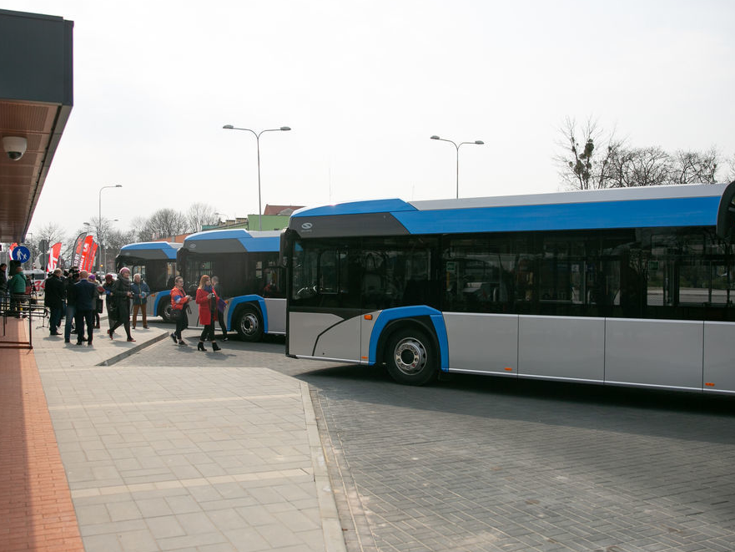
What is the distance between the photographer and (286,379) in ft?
39.4

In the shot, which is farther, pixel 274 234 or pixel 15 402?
pixel 274 234

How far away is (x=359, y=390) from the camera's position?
11.3 m

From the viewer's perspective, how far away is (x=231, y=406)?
30.6 ft

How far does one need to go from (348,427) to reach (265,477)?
2568 millimetres

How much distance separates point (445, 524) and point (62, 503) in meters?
2.86

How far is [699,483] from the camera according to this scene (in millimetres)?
6514

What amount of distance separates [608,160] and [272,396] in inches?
1258

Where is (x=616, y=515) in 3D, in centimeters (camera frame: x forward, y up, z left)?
(555, -183, -189)

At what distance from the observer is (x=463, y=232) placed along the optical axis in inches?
435

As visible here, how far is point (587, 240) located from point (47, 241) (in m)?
78.5

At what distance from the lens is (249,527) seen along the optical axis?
4857 mm

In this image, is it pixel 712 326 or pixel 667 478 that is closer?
pixel 667 478

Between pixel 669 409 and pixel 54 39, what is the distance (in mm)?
9044

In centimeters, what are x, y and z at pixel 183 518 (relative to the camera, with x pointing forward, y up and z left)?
(501, -171, 130)

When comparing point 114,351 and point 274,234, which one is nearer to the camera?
point 114,351

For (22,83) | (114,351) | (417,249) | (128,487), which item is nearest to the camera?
(22,83)

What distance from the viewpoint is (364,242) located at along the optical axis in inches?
473

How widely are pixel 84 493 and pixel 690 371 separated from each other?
7.52 metres

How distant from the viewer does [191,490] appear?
5650 millimetres

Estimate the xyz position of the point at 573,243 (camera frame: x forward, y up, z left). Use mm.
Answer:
(10193, 455, -2884)

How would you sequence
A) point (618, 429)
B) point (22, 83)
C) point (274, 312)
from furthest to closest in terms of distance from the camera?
point (274, 312) → point (618, 429) → point (22, 83)

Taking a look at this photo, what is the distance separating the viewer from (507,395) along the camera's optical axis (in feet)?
36.7
